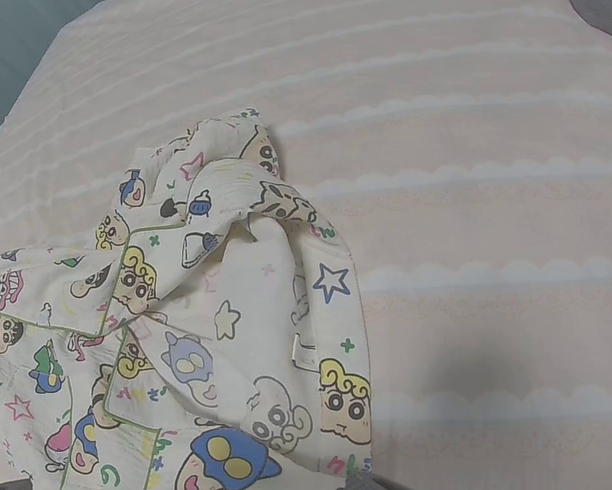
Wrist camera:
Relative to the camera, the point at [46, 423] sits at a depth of 185 millimeters.
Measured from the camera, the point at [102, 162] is 357 millimeters away.
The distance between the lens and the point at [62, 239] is 303 millimeters.
